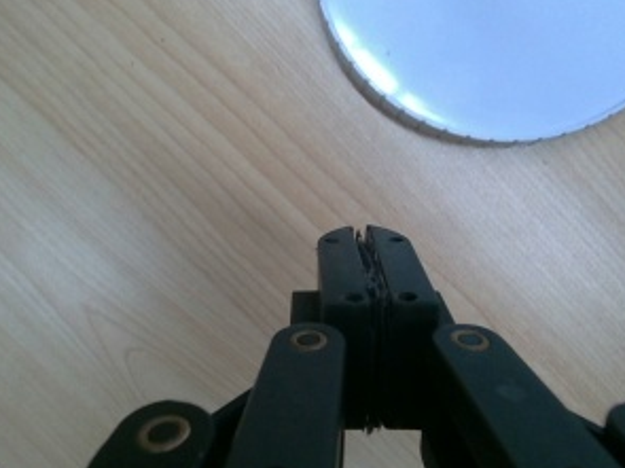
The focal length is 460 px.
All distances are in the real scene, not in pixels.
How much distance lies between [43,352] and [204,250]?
3.95 inches

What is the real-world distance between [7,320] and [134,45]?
0.152m

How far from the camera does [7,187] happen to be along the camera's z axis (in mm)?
230

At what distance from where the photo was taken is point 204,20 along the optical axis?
215 millimetres

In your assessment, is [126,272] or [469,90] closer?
[469,90]

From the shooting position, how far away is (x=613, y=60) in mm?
190

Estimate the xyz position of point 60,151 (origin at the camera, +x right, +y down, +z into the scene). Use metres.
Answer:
(-0.123, -0.040, 0.226)

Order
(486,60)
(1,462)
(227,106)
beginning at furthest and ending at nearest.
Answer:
(1,462)
(227,106)
(486,60)

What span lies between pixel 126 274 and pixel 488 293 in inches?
6.86

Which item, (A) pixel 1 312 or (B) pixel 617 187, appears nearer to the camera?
(B) pixel 617 187

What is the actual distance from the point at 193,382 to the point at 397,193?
0.135 meters

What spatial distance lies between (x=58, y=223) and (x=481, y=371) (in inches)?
8.81

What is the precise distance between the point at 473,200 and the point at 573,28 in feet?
0.268

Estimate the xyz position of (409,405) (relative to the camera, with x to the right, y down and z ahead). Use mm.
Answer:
(17, 30, 80)

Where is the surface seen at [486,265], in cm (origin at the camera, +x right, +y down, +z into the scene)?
(8.0, 1.5, 21.1)

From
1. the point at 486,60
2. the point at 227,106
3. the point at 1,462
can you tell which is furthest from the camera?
the point at 1,462

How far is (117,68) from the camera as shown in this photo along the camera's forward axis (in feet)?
0.722

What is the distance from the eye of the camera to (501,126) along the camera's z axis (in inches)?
7.69

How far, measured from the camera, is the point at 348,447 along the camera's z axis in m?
0.224

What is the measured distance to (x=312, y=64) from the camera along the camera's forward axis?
212 millimetres

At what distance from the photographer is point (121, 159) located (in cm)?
22.3

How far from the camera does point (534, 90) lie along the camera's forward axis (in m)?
0.194

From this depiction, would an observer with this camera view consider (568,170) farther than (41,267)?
No
